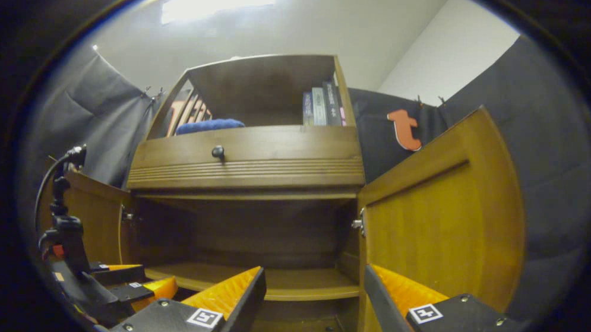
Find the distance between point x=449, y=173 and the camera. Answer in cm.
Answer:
12.4cm or so.
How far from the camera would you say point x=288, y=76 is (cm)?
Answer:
Its depth is about 69.1cm.
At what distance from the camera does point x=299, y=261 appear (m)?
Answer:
Point x=299, y=261 sits about 0.587m away.
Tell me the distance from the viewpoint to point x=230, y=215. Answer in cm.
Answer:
The depth is 64.7cm.
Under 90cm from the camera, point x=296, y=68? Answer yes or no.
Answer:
Yes
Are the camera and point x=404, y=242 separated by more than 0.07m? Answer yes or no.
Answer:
Yes
